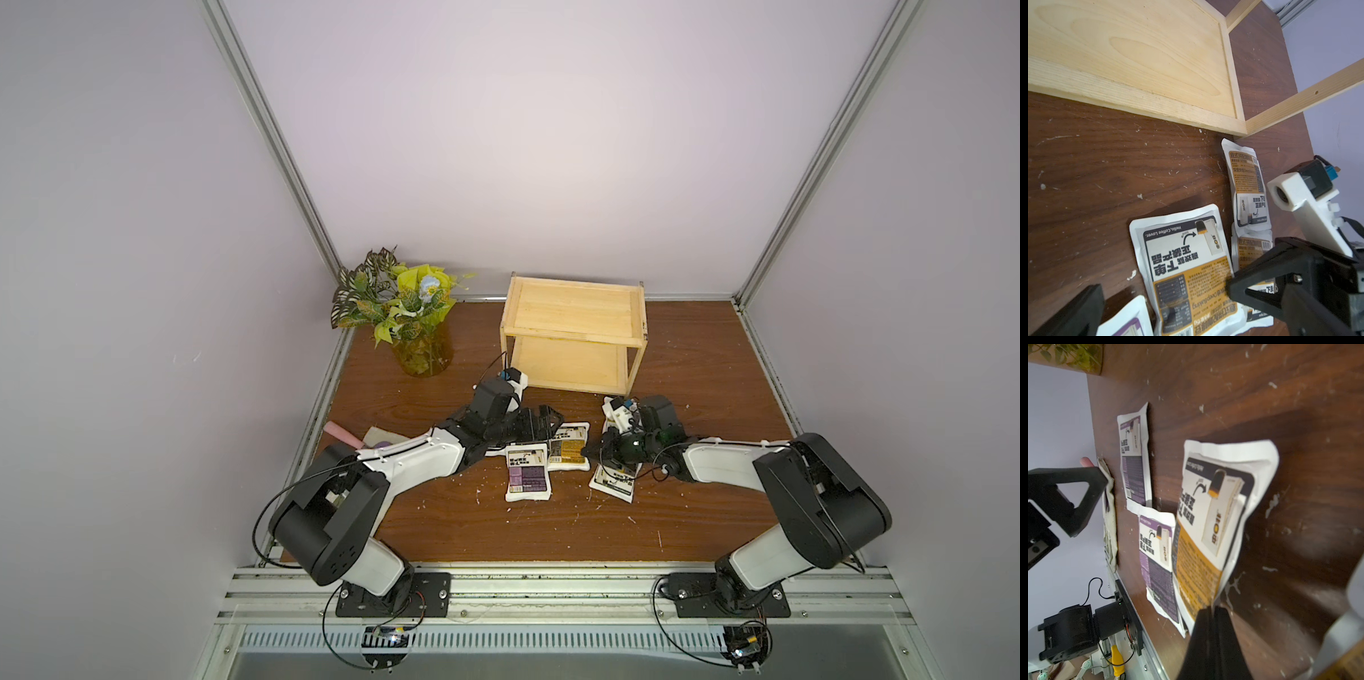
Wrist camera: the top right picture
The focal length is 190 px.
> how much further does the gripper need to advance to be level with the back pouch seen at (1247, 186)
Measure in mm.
160 millimetres
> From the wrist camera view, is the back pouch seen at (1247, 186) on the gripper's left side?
nope
